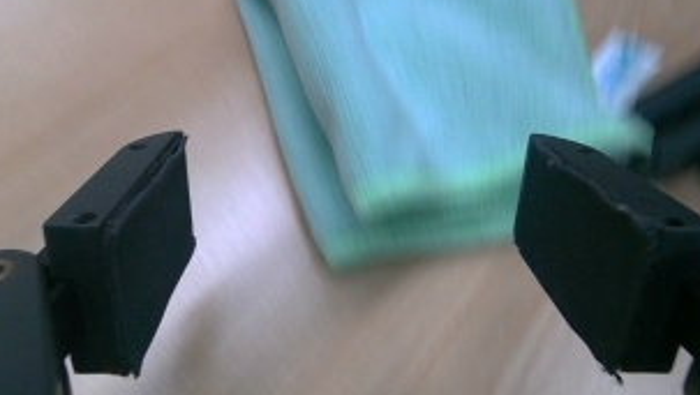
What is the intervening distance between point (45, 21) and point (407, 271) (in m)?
0.144

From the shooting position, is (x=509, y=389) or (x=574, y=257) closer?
(x=574, y=257)

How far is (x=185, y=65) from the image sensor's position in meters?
0.163

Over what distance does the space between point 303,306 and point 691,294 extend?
91mm

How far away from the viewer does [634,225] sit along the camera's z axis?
0.070 metres

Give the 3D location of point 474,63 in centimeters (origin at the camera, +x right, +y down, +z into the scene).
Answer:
(4.2, -4.5, 16.8)

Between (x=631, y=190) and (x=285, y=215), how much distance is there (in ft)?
0.308

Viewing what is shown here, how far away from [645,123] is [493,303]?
0.074 meters

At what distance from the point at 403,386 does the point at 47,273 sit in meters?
0.095

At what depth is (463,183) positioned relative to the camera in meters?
0.145

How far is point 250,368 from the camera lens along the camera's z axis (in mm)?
127

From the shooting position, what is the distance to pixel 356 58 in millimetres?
148

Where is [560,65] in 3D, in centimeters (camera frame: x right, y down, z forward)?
(7.3, -4.6, 17.7)

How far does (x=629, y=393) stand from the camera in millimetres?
146

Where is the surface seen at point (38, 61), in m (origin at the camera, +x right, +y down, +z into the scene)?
(-0.100, -0.044, 0.153)

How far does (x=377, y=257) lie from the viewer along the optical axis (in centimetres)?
14.7

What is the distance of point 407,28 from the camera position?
0.168m

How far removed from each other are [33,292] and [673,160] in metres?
0.167

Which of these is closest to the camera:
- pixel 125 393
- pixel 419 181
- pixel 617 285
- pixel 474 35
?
pixel 617 285

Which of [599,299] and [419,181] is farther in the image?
[419,181]

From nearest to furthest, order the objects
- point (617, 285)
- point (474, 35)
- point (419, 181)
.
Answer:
point (617, 285) < point (419, 181) < point (474, 35)

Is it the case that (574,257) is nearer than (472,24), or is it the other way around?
(574,257)

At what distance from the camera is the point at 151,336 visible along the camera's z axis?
8.1 cm
